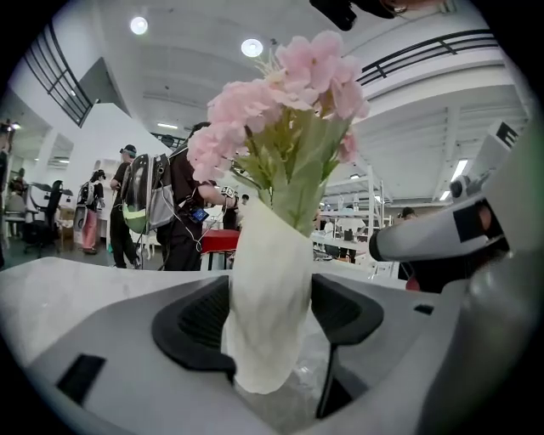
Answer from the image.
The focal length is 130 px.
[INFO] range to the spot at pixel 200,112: 5.02 m.
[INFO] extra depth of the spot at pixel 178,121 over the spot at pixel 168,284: 4.99 m.
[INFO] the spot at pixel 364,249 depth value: 1.32 m.
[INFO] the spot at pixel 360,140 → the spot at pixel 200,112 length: 7.27 m.
